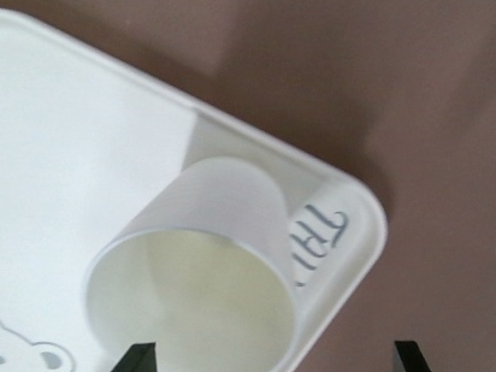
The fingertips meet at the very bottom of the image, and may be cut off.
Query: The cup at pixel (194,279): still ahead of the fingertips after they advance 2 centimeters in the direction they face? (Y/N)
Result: Y
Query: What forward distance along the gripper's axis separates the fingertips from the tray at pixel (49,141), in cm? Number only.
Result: 7.0
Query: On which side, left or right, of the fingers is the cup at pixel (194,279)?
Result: left
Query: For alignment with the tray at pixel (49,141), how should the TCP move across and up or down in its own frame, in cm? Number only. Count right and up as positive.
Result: (-11.2, 7.3)
